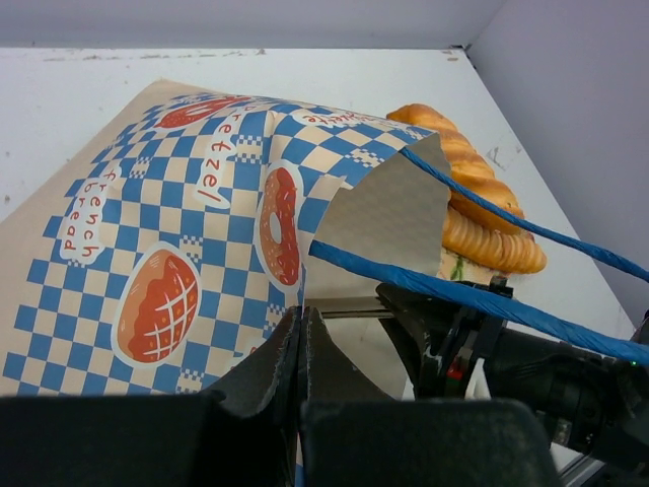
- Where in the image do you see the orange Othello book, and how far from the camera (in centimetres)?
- I can't find the orange Othello book in this picture.
